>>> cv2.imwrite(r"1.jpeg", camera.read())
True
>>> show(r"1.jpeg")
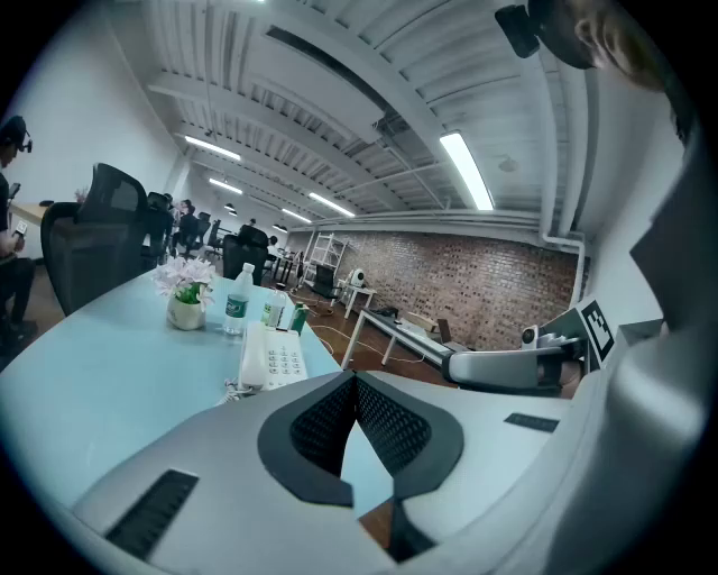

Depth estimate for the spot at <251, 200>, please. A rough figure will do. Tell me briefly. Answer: Roughly 4.4 metres from the viewpoint.
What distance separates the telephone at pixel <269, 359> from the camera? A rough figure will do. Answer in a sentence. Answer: The camera is 0.4 metres from the telephone at pixel <269, 359>.
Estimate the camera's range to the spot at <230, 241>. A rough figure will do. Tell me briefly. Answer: Close to 1.2 metres.
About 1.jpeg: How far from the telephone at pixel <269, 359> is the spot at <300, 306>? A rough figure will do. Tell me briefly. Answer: 0.3 metres
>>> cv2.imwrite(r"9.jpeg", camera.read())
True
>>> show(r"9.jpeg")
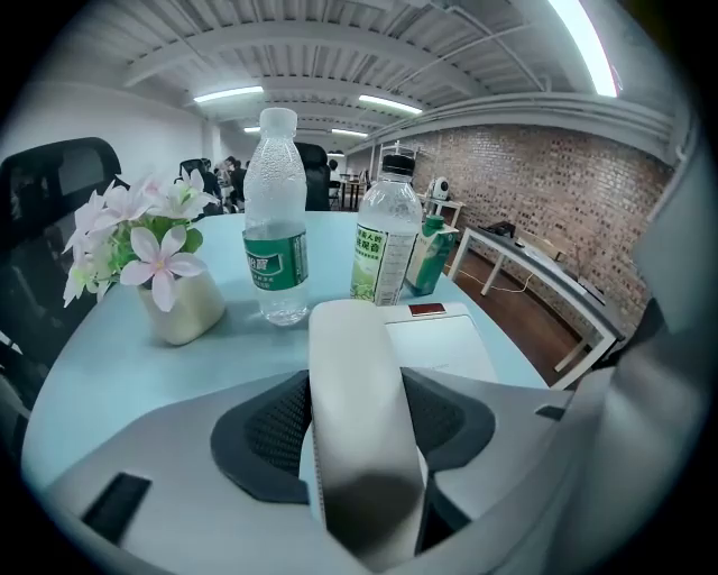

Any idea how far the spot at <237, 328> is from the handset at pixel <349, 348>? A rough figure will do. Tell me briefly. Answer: Just about 0.2 metres.
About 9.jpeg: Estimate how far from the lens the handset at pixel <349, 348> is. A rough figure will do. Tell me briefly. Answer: Depth: 0.1 metres.
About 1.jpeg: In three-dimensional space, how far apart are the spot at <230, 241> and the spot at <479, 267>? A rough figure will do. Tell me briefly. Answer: Around 3.3 metres.
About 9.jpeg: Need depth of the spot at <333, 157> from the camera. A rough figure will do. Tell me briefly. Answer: About 4.6 metres.
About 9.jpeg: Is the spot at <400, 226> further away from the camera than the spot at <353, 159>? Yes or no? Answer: No
